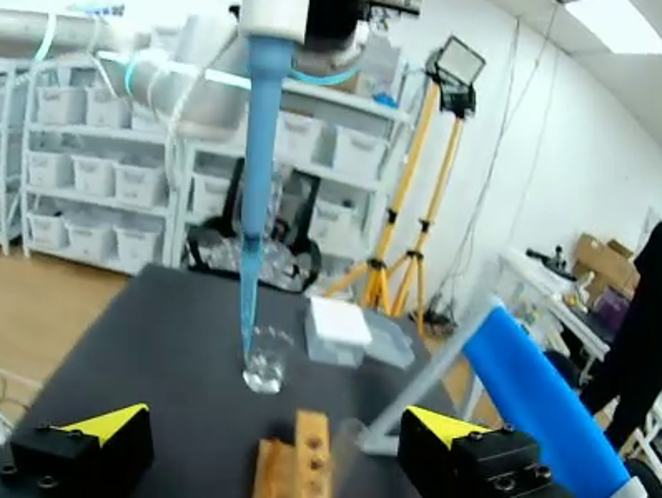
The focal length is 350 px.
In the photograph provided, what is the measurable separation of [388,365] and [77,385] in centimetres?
56.3

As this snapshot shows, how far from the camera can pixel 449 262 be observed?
8.754 feet

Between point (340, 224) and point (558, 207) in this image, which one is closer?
point (340, 224)

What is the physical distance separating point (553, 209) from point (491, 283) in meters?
0.89

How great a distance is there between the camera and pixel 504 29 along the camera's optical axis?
210.8 centimetres

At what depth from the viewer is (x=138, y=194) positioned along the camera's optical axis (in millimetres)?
1739

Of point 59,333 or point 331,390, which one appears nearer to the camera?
point 331,390

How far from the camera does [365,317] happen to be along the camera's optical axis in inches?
29.31

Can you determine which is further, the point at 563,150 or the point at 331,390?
the point at 563,150

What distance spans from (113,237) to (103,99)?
873 millimetres

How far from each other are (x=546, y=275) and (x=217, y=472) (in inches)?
87.37

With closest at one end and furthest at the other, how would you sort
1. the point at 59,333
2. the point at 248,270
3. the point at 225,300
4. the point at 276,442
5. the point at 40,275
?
1. the point at 248,270
2. the point at 276,442
3. the point at 225,300
4. the point at 59,333
5. the point at 40,275

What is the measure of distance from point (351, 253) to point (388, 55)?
138.6 cm

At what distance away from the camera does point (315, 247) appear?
1604mm

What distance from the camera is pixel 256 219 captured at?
14.2cm

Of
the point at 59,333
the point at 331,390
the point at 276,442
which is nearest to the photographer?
the point at 276,442

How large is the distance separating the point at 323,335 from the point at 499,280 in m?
2.53

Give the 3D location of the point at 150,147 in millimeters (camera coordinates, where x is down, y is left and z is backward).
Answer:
(-684, 1126, -1978)

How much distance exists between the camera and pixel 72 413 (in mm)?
326

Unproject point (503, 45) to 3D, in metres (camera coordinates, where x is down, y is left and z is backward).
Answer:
(-1.582, -1.381, -2.152)

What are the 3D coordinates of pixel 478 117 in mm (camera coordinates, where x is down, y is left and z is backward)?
(-983, -1111, -2323)

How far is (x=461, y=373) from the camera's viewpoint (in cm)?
215.3

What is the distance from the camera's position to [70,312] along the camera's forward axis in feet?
4.93
